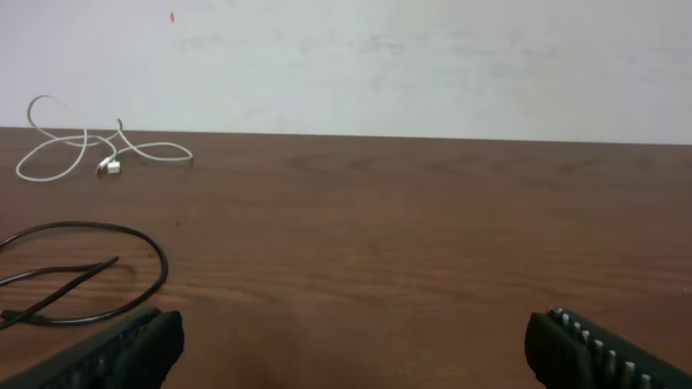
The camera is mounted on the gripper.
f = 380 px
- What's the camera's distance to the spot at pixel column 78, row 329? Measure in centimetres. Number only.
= 28.6
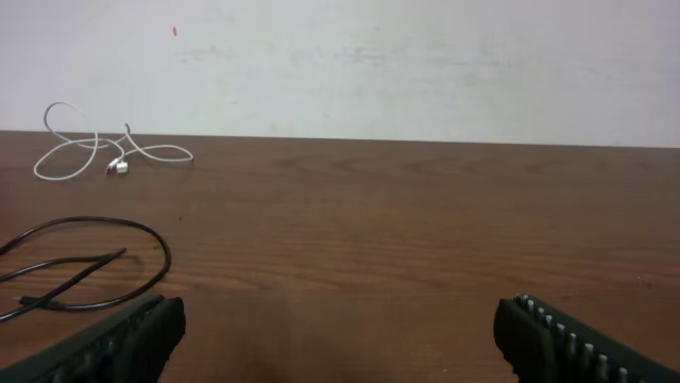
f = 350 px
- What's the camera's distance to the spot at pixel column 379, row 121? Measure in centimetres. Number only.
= 60.7
